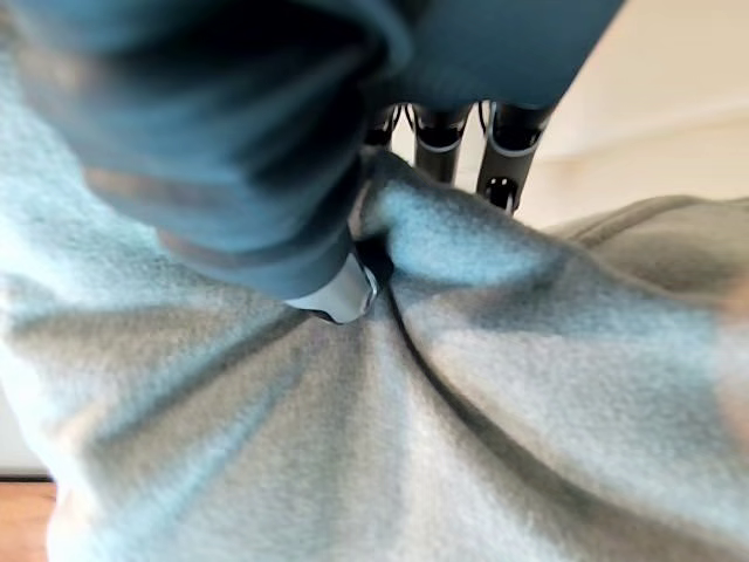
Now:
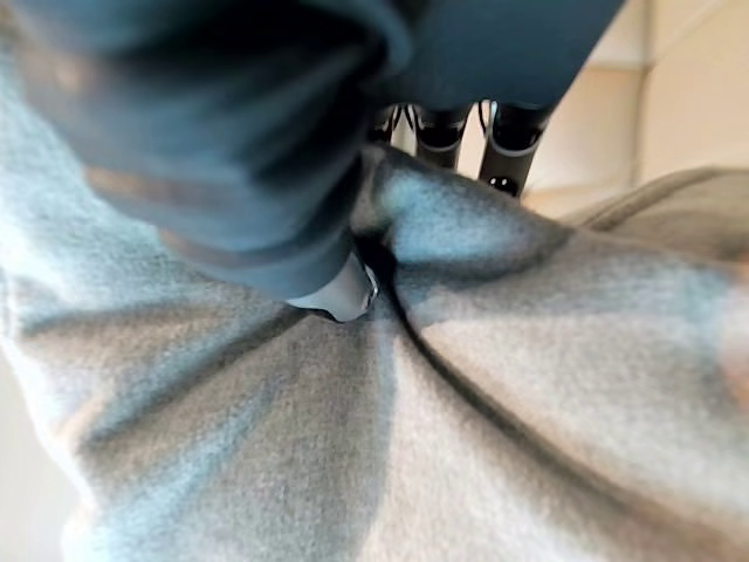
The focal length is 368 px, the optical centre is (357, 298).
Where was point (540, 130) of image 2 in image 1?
on the gripper
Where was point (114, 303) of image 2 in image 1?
moved
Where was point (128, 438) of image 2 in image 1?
moved
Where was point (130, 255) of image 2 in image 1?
moved
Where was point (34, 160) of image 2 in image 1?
moved
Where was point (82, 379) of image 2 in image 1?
moved
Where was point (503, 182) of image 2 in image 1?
on the gripper
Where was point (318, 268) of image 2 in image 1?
on the gripper
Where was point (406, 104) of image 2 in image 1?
on the gripper
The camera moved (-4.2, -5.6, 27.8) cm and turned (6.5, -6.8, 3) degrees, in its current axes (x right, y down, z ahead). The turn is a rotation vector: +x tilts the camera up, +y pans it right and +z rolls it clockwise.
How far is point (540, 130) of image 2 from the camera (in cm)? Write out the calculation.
Match in image 1: it moves with the camera, so can't triangulate
Depth ≈ 10.0 cm
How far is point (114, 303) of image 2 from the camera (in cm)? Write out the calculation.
Match in image 1: it moved, so can't triangulate
Depth ≈ 8.5 cm
